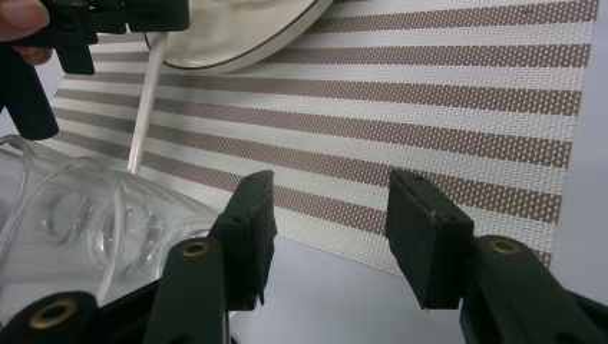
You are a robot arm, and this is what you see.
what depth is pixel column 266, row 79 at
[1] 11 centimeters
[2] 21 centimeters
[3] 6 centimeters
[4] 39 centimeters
[2]
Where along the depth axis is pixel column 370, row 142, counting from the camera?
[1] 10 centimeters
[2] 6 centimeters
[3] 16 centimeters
[3]
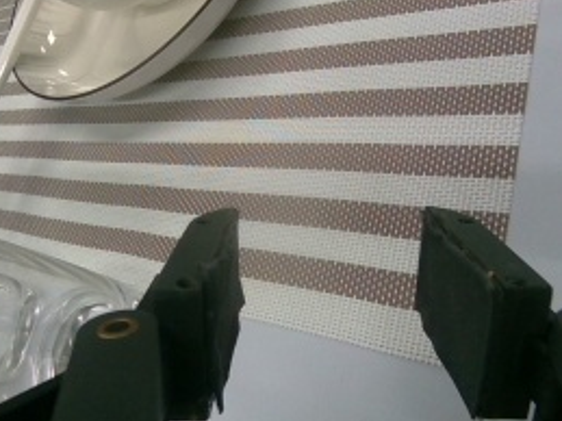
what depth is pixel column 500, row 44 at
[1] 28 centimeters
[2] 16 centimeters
[2]
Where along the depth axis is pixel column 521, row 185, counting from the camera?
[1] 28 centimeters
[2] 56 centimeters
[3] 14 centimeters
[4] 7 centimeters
[3]
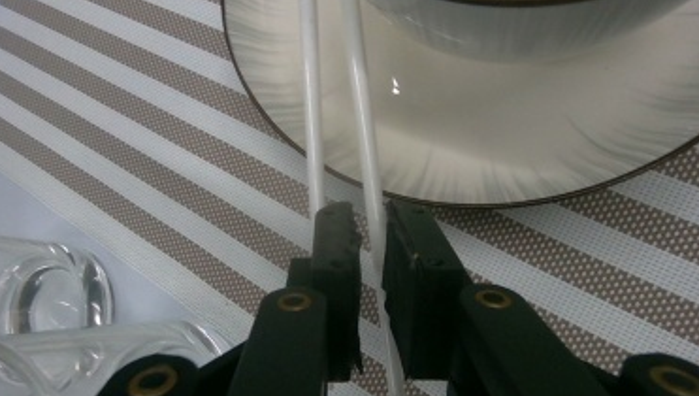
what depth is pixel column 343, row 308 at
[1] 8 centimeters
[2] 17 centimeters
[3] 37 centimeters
[1]
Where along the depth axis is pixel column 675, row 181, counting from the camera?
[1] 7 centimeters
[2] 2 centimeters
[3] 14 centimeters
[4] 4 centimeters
[3]
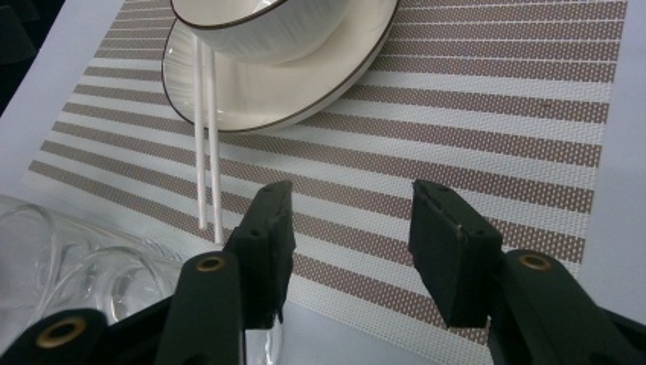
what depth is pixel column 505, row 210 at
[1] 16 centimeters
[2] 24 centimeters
[1]
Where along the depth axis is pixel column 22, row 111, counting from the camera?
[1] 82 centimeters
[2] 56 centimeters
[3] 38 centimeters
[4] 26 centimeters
[3]
